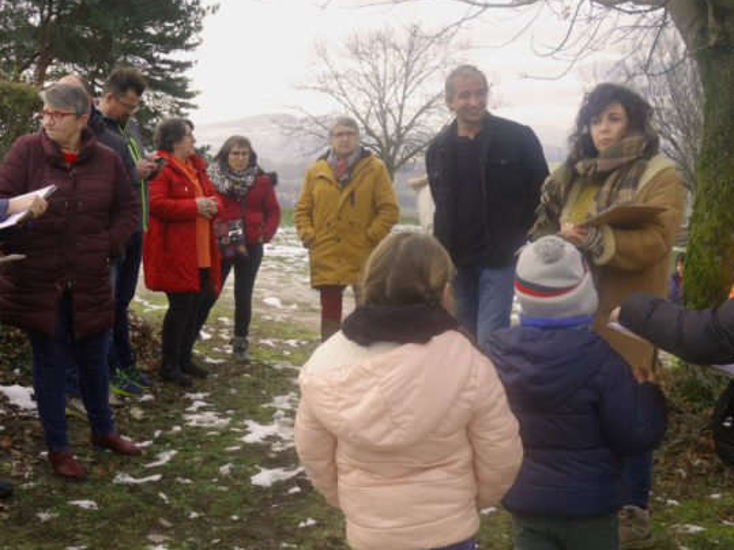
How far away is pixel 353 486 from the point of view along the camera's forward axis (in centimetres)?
242

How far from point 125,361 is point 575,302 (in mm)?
4634

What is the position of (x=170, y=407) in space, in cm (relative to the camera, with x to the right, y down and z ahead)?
(-146, 99, 615)

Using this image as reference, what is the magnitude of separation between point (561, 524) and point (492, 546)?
158cm

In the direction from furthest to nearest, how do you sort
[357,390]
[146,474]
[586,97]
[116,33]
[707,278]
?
[116,33], [707,278], [146,474], [586,97], [357,390]

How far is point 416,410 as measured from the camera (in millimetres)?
2299

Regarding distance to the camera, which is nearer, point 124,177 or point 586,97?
point 586,97

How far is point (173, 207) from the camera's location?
653cm

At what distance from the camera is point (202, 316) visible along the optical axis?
7110 mm

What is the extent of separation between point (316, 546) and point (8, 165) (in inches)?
103

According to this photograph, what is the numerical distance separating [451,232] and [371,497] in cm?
318

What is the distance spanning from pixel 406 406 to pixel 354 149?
4934 mm

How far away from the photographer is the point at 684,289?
6.00 metres

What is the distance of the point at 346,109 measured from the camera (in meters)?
48.3

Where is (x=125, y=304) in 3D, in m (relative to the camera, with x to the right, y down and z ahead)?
(-1.92, 0.23, 6.61)

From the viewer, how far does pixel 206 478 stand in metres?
4.92

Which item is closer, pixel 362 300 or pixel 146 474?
pixel 362 300

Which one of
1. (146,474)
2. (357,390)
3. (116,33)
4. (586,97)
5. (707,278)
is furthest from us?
(116,33)

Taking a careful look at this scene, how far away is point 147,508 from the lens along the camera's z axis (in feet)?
14.5

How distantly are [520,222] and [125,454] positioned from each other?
2818 mm

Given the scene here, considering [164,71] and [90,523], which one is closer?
[90,523]

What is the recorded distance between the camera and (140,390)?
6.38 metres

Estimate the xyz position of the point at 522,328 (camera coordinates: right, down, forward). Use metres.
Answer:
(0.49, 0.18, 2.78)
